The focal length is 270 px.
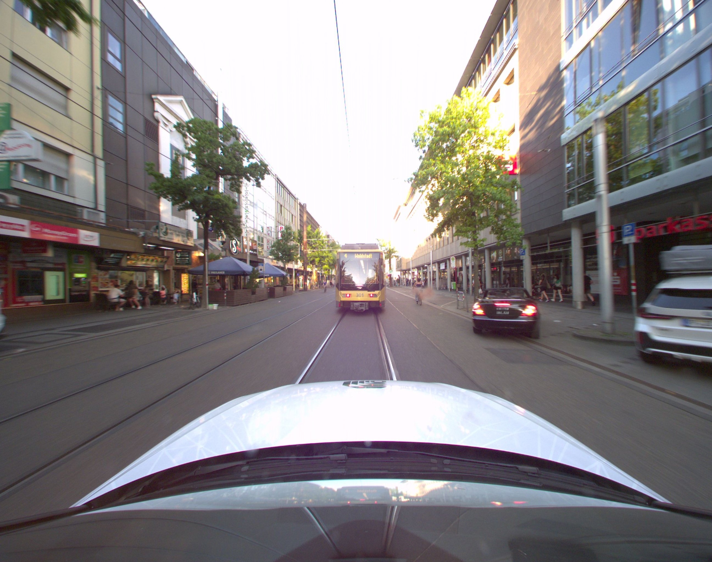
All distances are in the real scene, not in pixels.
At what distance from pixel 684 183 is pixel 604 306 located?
4.68 meters

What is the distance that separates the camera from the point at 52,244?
9899 millimetres

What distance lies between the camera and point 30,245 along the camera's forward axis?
9.81m

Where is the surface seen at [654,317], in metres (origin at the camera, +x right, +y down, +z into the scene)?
(5.04, 0.65, 4.58)

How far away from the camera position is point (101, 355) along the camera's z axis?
5776 millimetres

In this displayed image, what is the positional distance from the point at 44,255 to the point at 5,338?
5.42 meters

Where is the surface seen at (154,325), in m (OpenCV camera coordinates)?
(-7.69, 1.69, 9.91)

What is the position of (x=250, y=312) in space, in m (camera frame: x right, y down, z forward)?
(-5.50, 1.65, 13.29)

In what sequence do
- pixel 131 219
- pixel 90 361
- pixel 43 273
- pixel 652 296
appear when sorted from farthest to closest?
pixel 131 219 > pixel 43 273 > pixel 90 361 > pixel 652 296

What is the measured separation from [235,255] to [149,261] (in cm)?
685

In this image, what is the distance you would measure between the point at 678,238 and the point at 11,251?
27.8 meters

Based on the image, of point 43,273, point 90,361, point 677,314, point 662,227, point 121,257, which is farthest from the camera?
point 121,257

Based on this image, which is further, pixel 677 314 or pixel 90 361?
pixel 90 361

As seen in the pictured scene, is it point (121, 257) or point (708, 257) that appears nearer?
point (708, 257)

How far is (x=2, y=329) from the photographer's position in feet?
19.8

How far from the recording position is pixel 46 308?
37.0 feet

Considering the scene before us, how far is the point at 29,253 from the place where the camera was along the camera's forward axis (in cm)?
981

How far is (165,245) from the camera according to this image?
1492cm

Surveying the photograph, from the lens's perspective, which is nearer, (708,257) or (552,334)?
(708,257)

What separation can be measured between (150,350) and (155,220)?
1488 cm

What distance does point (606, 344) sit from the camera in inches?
249

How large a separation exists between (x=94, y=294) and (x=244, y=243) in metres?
11.9

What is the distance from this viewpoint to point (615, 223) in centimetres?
1248
